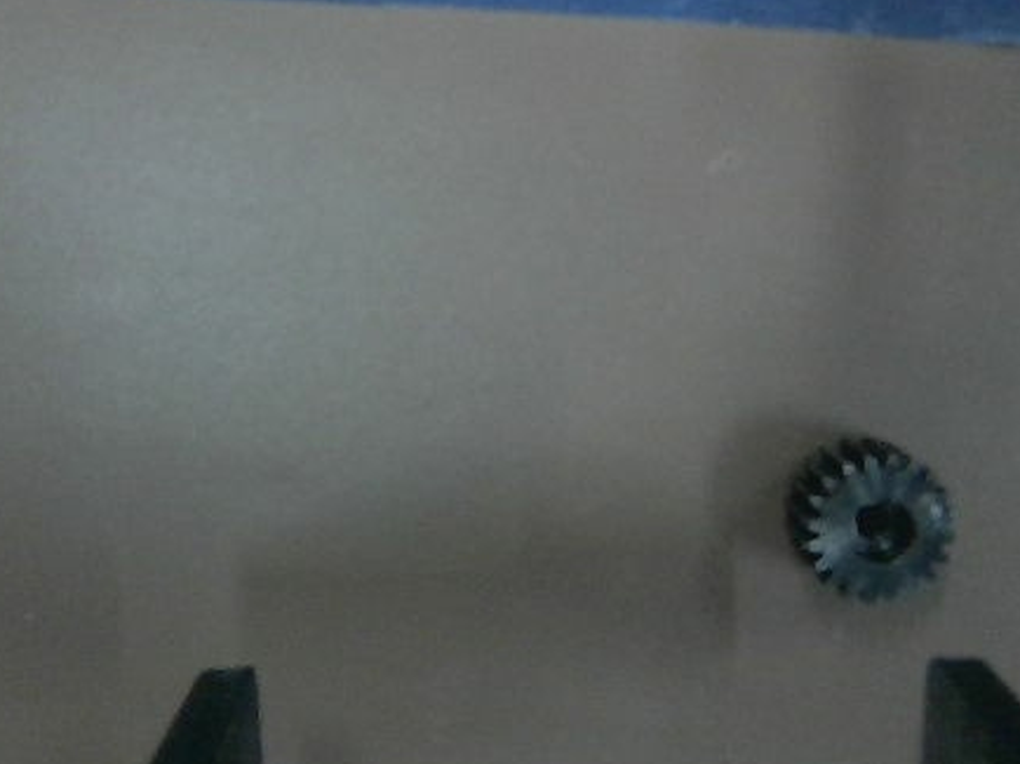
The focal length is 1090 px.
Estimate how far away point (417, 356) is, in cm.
16.1
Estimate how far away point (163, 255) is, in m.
0.159
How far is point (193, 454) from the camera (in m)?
0.162
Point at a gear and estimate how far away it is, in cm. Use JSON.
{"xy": [866, 508], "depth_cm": 15.7}
